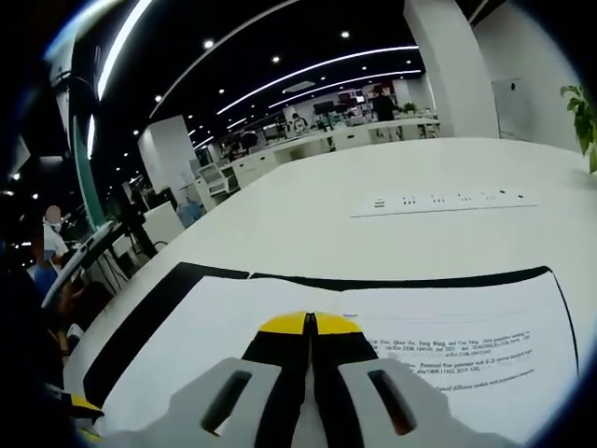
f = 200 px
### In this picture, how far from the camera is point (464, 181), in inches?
9.5 inches

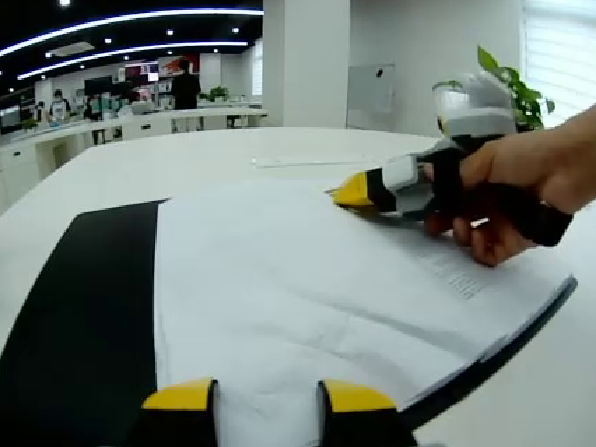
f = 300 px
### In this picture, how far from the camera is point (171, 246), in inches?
8.8 inches

